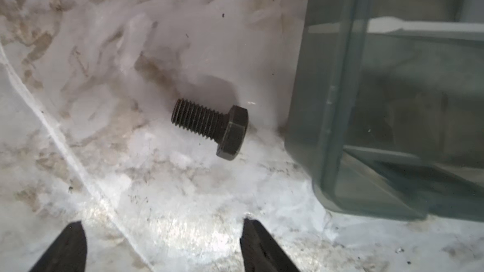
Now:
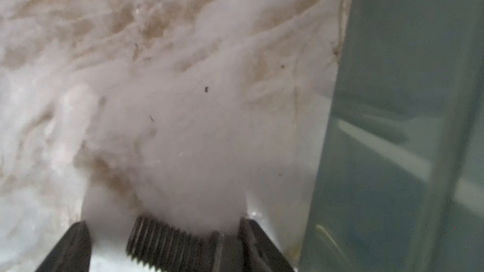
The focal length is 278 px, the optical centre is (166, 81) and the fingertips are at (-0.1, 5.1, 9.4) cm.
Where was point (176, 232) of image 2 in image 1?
[204, 109]
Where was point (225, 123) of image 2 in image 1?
[236, 38]
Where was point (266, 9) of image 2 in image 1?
out of view
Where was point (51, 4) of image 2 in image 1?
out of view
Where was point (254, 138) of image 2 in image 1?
[255, 48]
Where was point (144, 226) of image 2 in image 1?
[182, 105]
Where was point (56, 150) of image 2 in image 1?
[123, 57]
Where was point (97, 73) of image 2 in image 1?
[151, 5]
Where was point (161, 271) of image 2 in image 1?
[194, 132]
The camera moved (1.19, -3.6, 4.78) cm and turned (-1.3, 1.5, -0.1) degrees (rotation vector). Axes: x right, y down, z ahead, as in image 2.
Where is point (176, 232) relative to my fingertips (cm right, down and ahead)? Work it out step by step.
In image 1: (204, 109)
Lens distortion: small
Without the rotation = (204, 109) rotated by (1.3, -1.5, 0.1) degrees = (196, 103)
Parallax in y = 103 - 232 = -129 px
Pixels from centre = 103 - 81 = 22 px
Depth = (focal length · move down - pixels from centre · move ahead) / parallax = (278 · (-3.6) - 22 · 4.78) / (-129) = (-1000.8 - 105.16) / (-129) = -1105.96 / (-129) = 8.6 cm
Right of the camera ≈ 0.3 cm
Down from the camera ≈ 4.3 cm
From the fingertips = (right, down, depth) - fingertips = (0.3, 4.3, 8.6) - (-0.1, 5.1, 9.4) = (0.4, -0.8, -0.8) cm
Would the fingertips close on that exact spot? maybe
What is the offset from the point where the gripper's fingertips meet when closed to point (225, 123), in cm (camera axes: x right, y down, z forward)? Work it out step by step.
In image 1: (236, 38)
Lens distortion: small, but non-square pixels can throw off triangulation
Estimated depth ≈ 9.2 cm
Right of the camera = (x - centre x) · depth / focal length = (225 - 166) · 9.2 / 278 = 2.0 cm
Down from the camera = (y - centre y) · depth / focal length = (123 - 81) · 9.2 / 278 = 1.4 cm
From the fingertips = (right, down, depth) - fingertips = (2.0, 1.4, 9.2) - (-0.1, 5.1, 9.4) = (2.1, -3.7, -0.2) cm
Would the fingertips close on that exact spot? no
